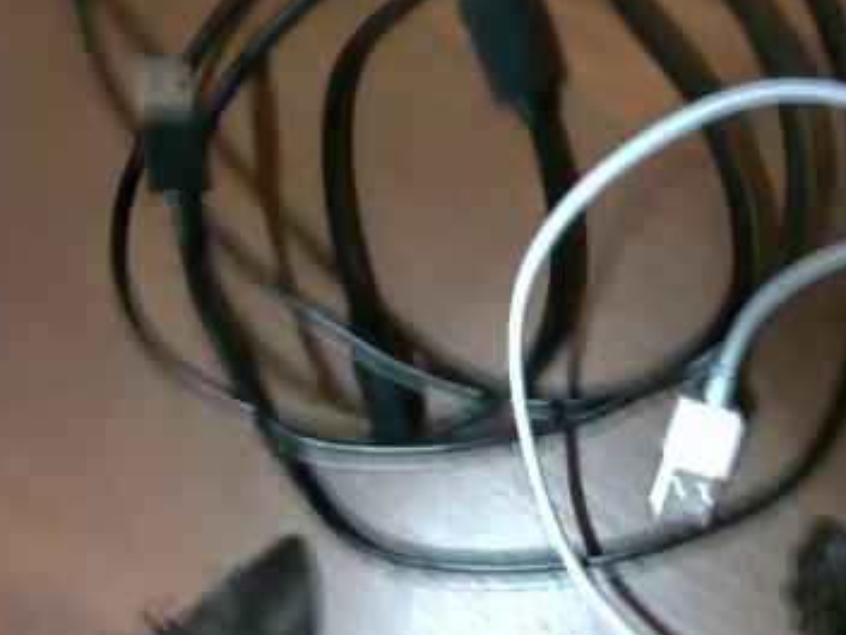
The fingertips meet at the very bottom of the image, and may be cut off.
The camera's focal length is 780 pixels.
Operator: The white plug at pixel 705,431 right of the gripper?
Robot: yes
